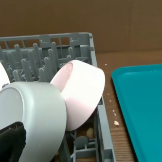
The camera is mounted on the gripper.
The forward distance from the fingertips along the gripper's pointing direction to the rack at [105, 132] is 0.055 meters.
